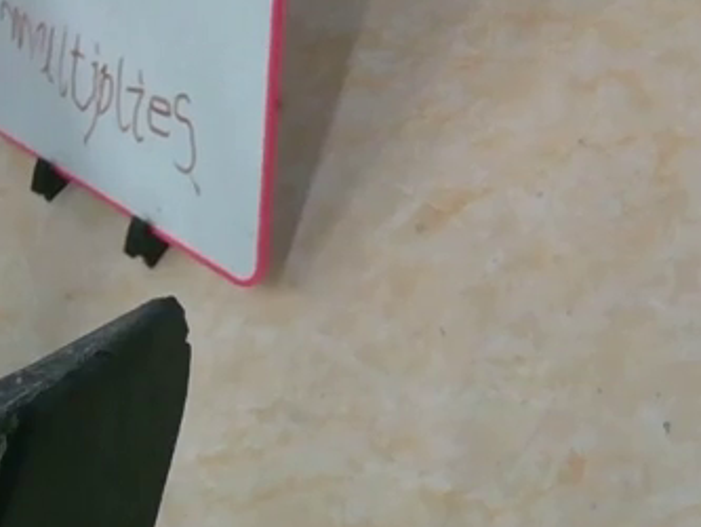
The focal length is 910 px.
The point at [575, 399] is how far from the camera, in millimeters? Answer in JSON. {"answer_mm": 519}
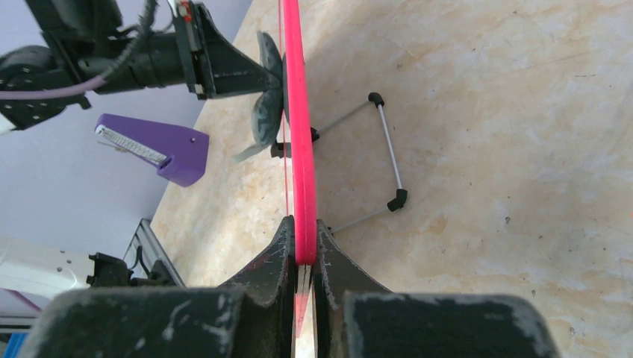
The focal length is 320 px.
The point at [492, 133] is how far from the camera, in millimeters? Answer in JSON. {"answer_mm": 289}
